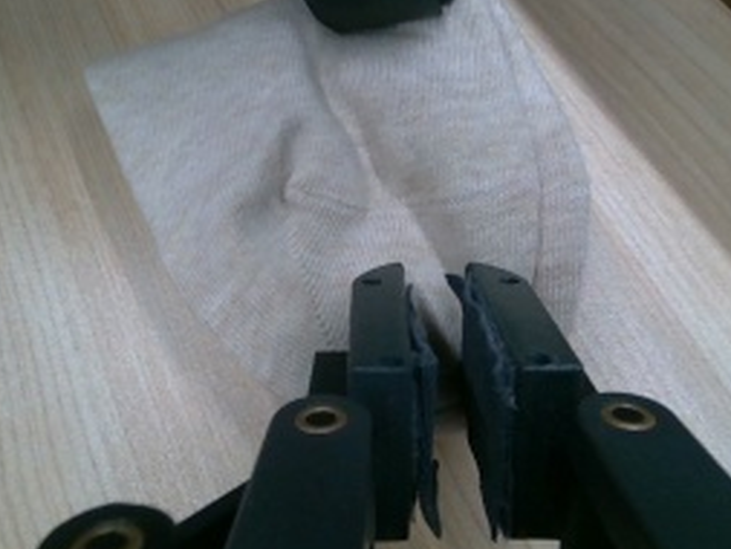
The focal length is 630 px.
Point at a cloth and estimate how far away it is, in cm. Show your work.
Position in the image: (333, 154)
Edge pixels: (163, 256), (558, 108)
Size in pixels = sqrt((558 - 163)**2 + (256 - 108)**2) = 422 px
True size ~ 6.7 cm
Depth = focal length * true size / size in pixels = 630 * 6.7 / 422 = 10.0 cm
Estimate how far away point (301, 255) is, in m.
0.097
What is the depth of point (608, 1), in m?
0.156
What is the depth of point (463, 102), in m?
0.101
